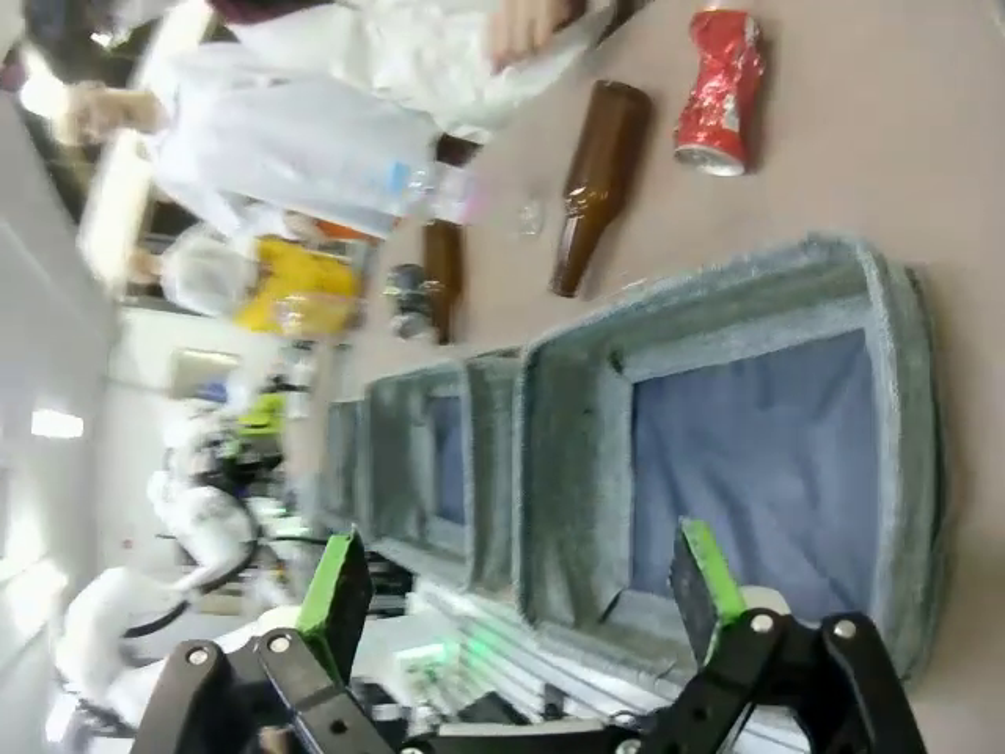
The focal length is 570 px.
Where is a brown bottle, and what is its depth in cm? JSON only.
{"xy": [619, 113], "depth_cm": 44.0}
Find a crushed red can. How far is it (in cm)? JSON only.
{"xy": [713, 121], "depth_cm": 33.8}
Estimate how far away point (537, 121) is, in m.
0.636
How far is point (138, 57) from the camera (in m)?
2.937
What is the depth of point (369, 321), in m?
1.195
